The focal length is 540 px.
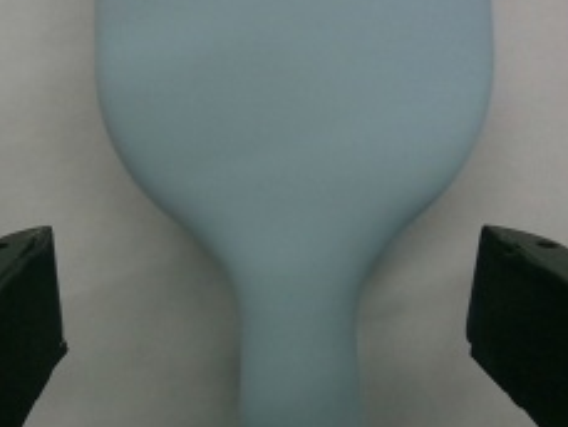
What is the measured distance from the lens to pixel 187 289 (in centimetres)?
12.8

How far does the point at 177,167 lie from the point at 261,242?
0.061 ft

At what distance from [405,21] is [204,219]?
0.045m

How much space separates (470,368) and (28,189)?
115mm

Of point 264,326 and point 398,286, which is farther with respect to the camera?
point 398,286

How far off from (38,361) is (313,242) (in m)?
0.048

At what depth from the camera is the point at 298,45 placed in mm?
83

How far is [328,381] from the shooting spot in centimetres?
8.1

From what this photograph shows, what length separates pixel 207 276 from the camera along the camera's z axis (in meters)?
0.128

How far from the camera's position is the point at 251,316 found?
0.083 meters

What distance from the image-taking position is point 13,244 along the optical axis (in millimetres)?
85

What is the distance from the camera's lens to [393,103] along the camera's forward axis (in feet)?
0.275

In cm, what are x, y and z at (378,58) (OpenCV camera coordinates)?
(1.4, -2.3, 8.4)

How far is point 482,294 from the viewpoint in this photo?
9.5 cm

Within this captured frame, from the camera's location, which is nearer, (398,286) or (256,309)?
(256,309)

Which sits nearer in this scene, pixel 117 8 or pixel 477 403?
pixel 117 8

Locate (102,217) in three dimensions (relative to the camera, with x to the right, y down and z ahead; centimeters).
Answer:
(-4.5, 0.1, 13.0)

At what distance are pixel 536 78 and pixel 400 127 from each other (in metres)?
0.077

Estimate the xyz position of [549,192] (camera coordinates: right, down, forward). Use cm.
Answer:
(6.3, -0.5, 13.7)

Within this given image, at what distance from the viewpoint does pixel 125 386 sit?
0.123 meters

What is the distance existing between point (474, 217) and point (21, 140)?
0.115 m
